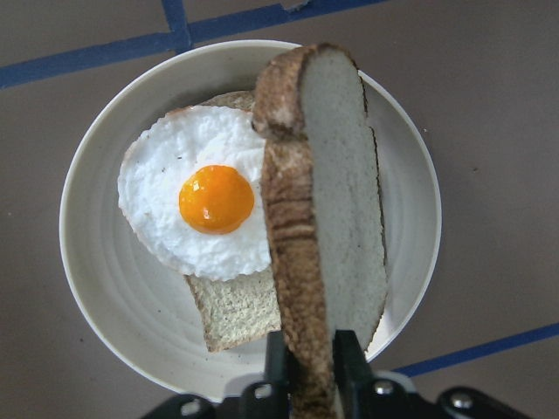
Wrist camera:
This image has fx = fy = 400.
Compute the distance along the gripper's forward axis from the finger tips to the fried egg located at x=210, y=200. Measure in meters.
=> 0.040 meters
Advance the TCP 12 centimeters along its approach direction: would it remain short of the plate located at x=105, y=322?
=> Nope
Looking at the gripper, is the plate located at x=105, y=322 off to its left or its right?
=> Left
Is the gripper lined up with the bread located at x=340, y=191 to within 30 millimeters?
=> Nope
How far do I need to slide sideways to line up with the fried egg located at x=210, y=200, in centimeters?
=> Left by 4.6 centimeters
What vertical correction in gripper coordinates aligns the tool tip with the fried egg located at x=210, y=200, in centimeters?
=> Up by 6.0 centimeters
